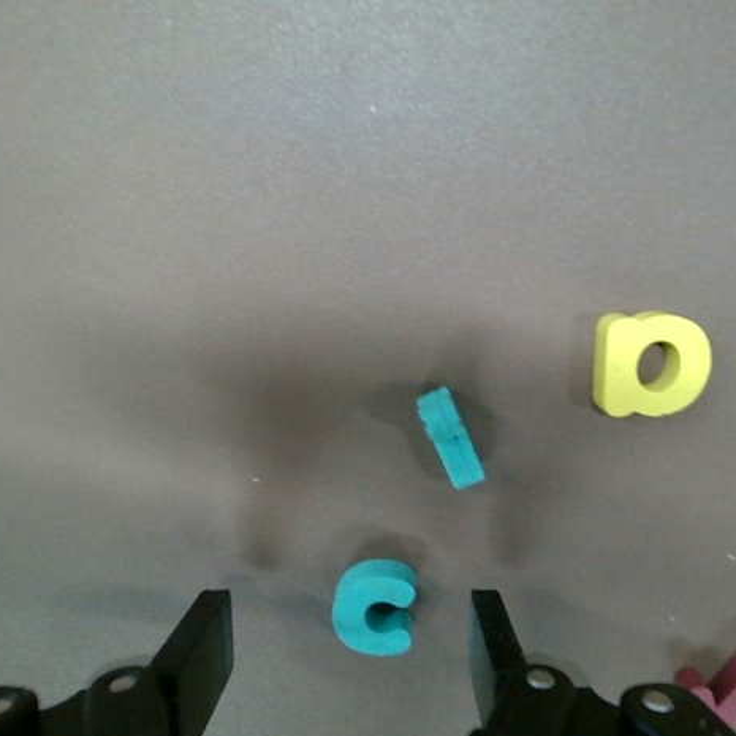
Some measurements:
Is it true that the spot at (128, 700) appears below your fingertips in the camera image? yes
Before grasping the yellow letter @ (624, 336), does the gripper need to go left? no
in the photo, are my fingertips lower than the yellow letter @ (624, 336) yes
